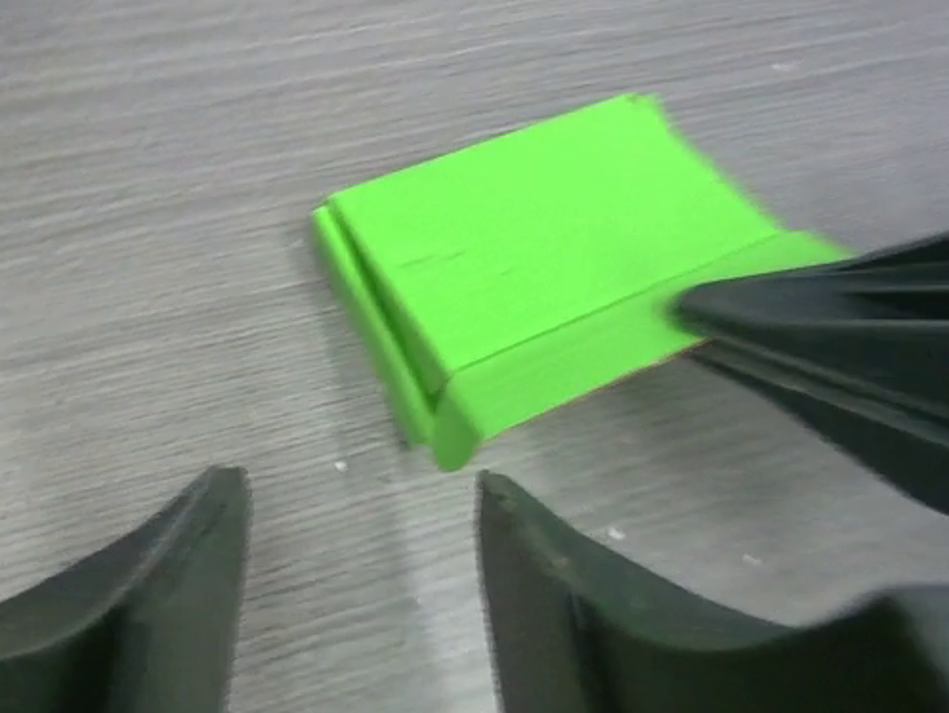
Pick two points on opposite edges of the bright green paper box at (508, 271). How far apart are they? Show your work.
True span ≈ 12.3 cm
Edges: (369, 345), (710, 166)
Span in the image = sqrt((710 - 369)^2 + (345 - 166)^2) = 385 px
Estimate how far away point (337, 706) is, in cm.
22.4
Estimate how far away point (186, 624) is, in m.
0.094
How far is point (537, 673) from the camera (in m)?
0.090
